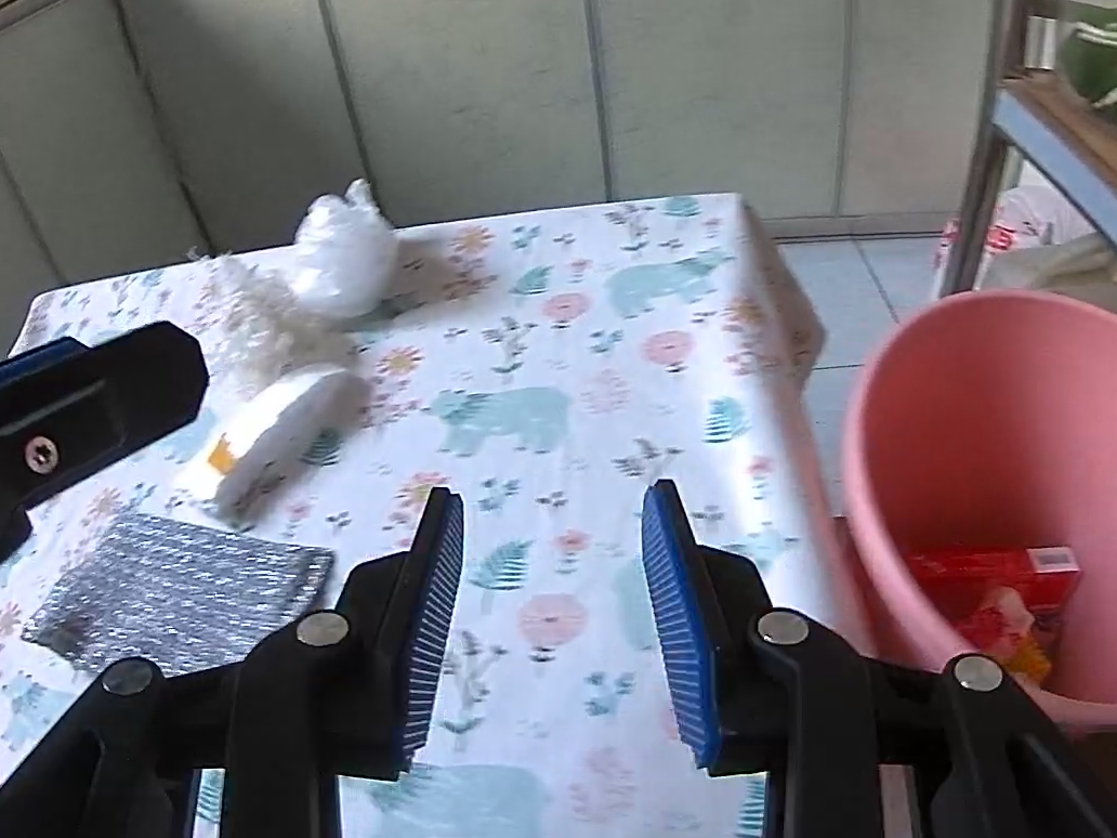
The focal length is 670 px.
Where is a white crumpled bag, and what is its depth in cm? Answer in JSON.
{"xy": [345, 263], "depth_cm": 33.2}
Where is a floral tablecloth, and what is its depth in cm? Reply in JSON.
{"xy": [581, 377], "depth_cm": 30.4}
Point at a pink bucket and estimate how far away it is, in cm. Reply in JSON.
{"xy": [1058, 496], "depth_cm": 31.4}
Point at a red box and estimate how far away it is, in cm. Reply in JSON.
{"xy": [998, 572], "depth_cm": 31.0}
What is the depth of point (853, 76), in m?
0.918
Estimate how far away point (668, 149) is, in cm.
103.3
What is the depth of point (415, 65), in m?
0.955
